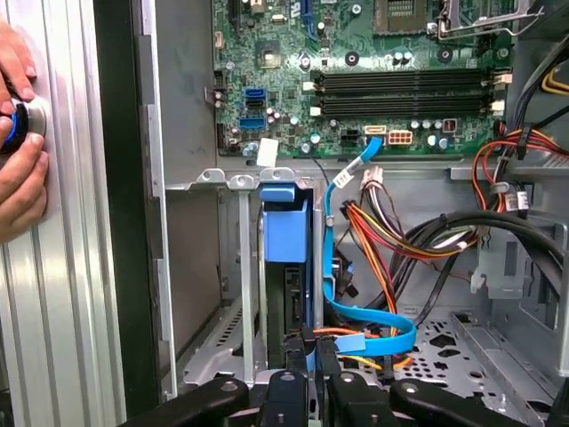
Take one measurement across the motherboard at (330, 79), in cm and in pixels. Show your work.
Actual size ≈ 24.0 cm
Opposite edges: (214, 79), (510, 79)
Apparent size = 510 − 214 = 296 px
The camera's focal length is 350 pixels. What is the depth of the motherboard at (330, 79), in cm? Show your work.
Depth = focal length × actual size / apparent size = 350 × 24.0 / 296 = 28.4 cm
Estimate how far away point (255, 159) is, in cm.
32.9
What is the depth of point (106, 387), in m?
0.399
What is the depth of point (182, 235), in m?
0.263
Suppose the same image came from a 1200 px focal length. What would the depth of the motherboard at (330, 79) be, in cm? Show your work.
Depth = focal length × actual size / apparent size = 1200 × 24.0 / 296 = 97.3 cm
